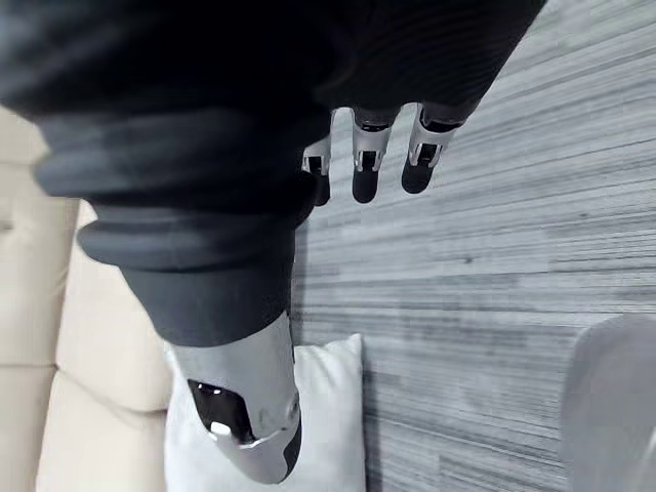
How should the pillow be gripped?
Pinch a corner gently and lift.
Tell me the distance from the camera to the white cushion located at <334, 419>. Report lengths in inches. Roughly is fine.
Approximately 22 inches
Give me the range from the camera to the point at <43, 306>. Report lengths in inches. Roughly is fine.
Approximately 34 inches
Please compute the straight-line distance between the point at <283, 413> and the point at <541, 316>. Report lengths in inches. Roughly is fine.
Approximately 21 inches
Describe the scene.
A black and silver robotic hand reaches in from the top of the view, over a grey surface with fine streaks. A white pillow lies at the bottom, beside cream padded upholstery on the left. A pale, rounded object is partly visible at the right edge.
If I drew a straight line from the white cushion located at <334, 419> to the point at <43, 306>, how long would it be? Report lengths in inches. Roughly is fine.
Approximately 34 inches
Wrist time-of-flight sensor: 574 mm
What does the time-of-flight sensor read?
The time-of-flight sensor reads 574 mm.
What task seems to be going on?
No clear task is visible; the robot's hand is just held open over a streaked grey surface, near a pillow.
